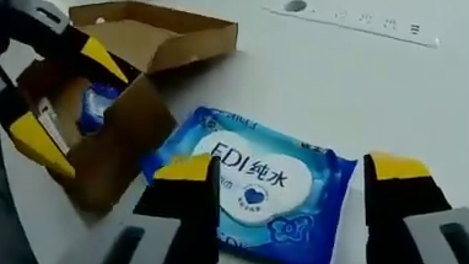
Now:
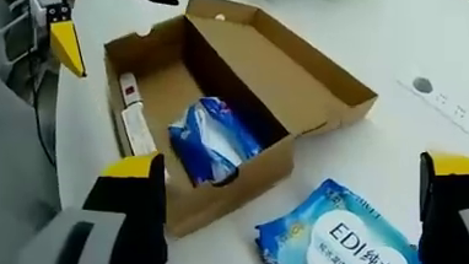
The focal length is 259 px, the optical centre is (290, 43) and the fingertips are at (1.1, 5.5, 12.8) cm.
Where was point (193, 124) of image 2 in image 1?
[87, 107]
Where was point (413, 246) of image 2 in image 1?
[307, 145]
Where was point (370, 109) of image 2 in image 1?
[237, 40]
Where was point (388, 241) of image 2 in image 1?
[275, 148]
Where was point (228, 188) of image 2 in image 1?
[108, 140]
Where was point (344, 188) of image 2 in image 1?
[213, 109]
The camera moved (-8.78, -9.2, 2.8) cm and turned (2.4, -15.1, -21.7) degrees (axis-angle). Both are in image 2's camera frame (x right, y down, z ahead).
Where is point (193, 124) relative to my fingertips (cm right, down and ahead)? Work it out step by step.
Same point in image 1: (87, 107)
Lens distortion: too large to triangulate
Depth ≈ 27.1 cm
Right of the camera ≈ -11.2 cm
Down from the camera ≈ 9.3 cm
From the fingertips = (right, down, depth) − fingertips = (-11.2, 9.3, 27.1) − (1.1, 5.5, 12.8) = (-12.3, 3.8, 14.3) cm
Between the fingers? no
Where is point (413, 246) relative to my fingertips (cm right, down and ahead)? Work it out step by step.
Same point in image 1: (307, 145)
Lens distortion: too large to triangulate
Depth ≈ 17.2 cm
Right of the camera ≈ 11.9 cm
Down from the camera ≈ 19.7 cm
From the fingertips = (right, down, depth) − fingertips = (11.9, 19.7, 17.2) − (1.1, 5.5, 12.8) = (10.8, 14.2, 4.4) cm
Between the fingers? no
